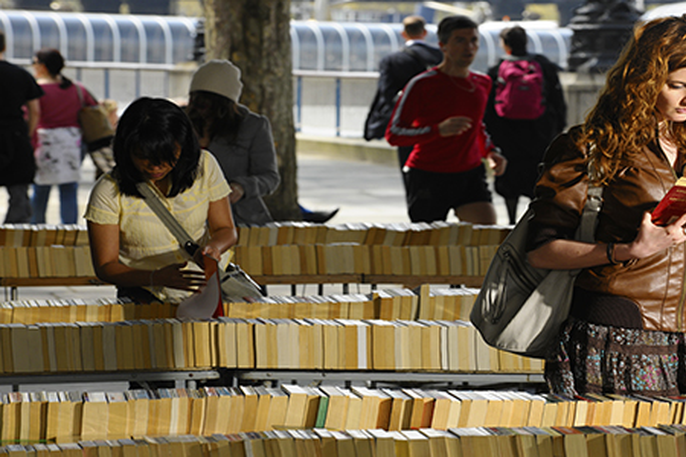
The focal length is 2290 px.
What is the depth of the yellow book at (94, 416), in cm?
617.6
